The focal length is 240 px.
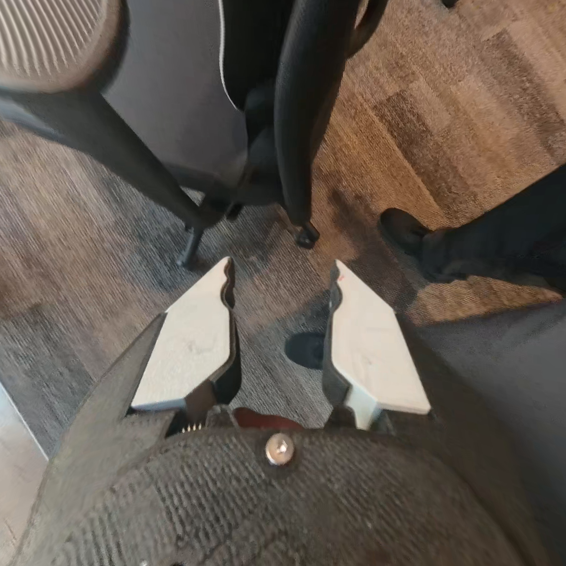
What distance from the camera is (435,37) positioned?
0.912 metres

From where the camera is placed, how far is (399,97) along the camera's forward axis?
879mm

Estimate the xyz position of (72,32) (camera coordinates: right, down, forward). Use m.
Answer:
(-0.109, -0.130, 0.123)

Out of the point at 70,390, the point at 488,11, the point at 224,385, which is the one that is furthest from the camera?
the point at 488,11

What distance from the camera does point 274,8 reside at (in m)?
0.194

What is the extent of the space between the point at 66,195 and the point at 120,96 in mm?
635

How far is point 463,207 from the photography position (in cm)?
86.3

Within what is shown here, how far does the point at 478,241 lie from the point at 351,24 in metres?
0.557

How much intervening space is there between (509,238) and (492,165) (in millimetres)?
654

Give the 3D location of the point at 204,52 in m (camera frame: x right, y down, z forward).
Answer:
(-0.113, -0.331, 0.340)

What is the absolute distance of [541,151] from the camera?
0.906 meters

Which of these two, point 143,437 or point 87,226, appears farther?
point 87,226

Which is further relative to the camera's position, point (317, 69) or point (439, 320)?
point (439, 320)

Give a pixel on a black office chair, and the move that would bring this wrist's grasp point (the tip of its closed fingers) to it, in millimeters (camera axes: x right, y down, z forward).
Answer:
(294, 122), offset (9, -114, 38)

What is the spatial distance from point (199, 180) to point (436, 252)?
66.3 centimetres

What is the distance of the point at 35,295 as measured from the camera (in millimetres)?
717

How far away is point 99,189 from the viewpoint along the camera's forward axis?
2.496 feet

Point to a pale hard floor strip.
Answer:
(15, 444)

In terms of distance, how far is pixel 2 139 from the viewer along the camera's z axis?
748 mm
